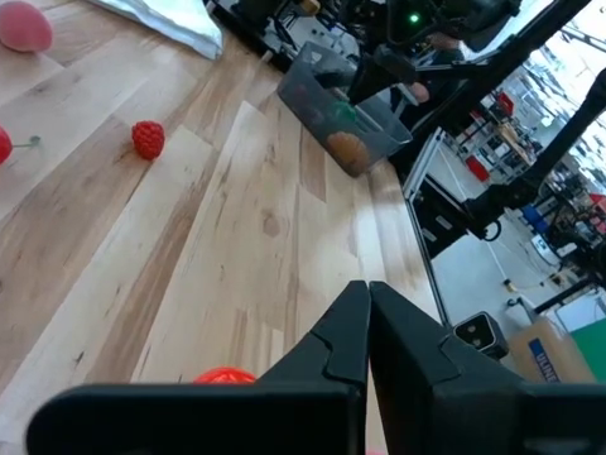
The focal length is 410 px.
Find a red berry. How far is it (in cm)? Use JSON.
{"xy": [148, 130], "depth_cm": 30.2}
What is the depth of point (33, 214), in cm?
21.6
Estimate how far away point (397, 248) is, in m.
0.550
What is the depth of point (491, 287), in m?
3.861
